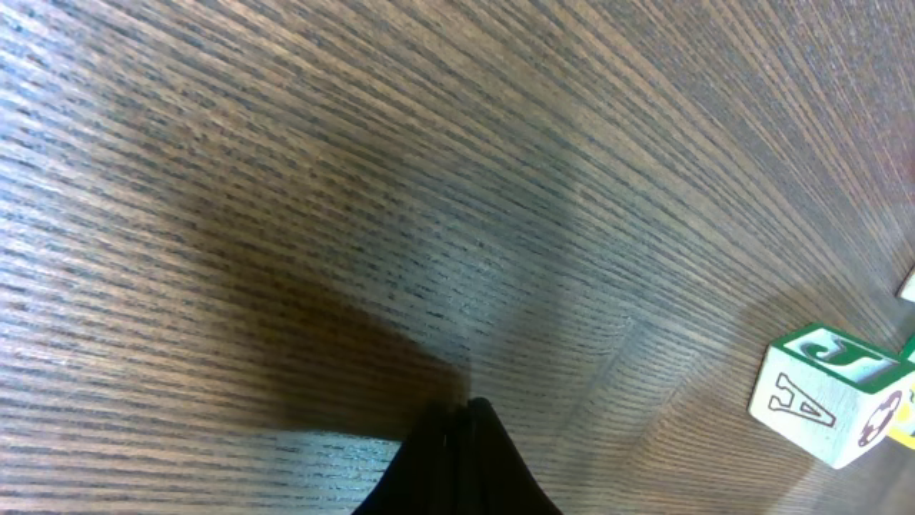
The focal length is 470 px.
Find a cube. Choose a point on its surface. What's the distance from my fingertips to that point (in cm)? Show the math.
Where the fingertips would meet: at (455, 423), depth ≈ 9.5 cm
Cube: at (834, 384), depth ≈ 14.0 cm
Forward = object depth - fingertip depth = 14.0 - 9.5 = 4.5 cm
Right of the fingertips ≈ 11.5 cm
Down from the fingertips ≈ 0.5 cm
Total distance = sqrt(forward^2 + right^2 + down^2) = sqrt(4.5^2 + 11.5^2 + 0.5^2) = 12.4 cm
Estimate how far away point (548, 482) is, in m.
0.127
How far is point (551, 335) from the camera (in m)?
0.104
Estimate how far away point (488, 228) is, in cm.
8.6
